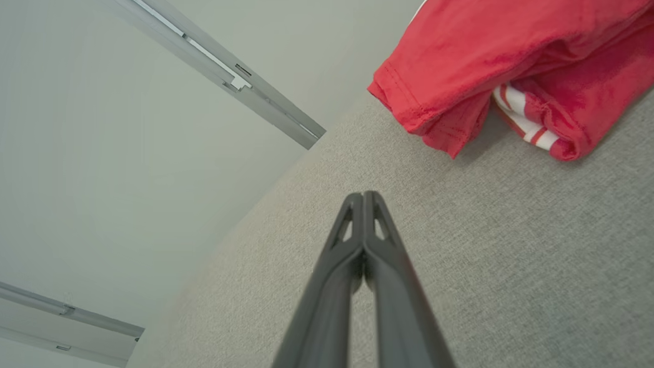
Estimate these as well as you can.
(1) How far would I have to move to get from the garment located at 515,34 to pixel 195,90 in a straight line? Use a full sentence.
Solution: The garment located at 515,34 and pixel 195,90 are 25.3 inches apart.
(2) Say how far pixel 166,339 is from pixel 227,302. Use a full sentence.
Solution: The distance from pixel 166,339 to pixel 227,302 is 6.7 inches.
(3) How far from pixel 565,85 is pixel 45,284? Use a full sentence.
Solution: The segment joining pixel 45,284 and pixel 565,85 has a length of 47.9 inches.
(4) The garment located at 515,34 nearer to the lens than pixel 285,196? Return a boolean.
Solution: True
(5) what depth is pixel 517,168 at
Use a full sentence.
Solution: The camera's distance to pixel 517,168 comes out to 6.9 inches.
(6) Check whether pixel 565,85 lies at a greater depth than pixel 195,90. Return a boolean.
Solution: False
(7) Give the range difference of pixel 166,339 relative to pixel 227,302. Use a full sentence.
Solution: From the viewpoint, pixel 166,339 is farther than pixel 227,302 by approximately 3.6 inches.
